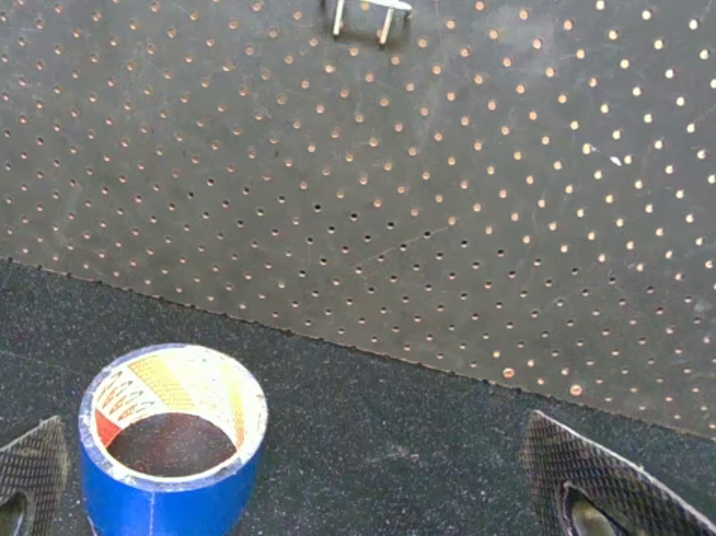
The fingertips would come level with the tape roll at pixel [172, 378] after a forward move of 138 mm.
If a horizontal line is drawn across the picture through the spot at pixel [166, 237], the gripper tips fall below it.
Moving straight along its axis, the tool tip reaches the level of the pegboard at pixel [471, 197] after 231 mm.
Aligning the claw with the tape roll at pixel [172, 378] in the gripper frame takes 71 mm left and 110 mm down.
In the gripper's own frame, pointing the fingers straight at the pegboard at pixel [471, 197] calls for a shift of 109 mm right and 36 mm down.
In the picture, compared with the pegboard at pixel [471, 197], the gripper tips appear lower.
